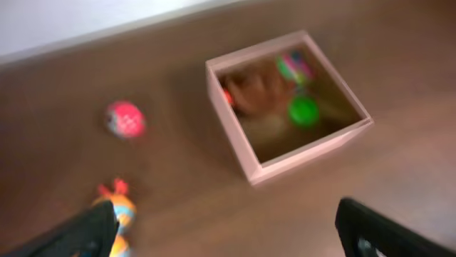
[request] In the camera view, is neither 'the gripper is left of the green ball' nor 'the green ball is right of the gripper' false?
[reply] yes
[request] To keep clear of the green ball, should the operator jog the gripper to the left or right, as seen in the camera image?
[reply] left
[request] Which half of a mirrored copy of this photo contains the blue-and-orange toy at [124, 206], right or left?
[reply] right
[request] Measuring distance in pixels from the image's bottom edge, which of the blue-and-orange toy or the green ball is farther?
[reply] the green ball
[request] With the camera turning leftward, would whatever is at the centre of the current view leave the shot later or earlier than the blue-and-orange toy?
[reply] earlier
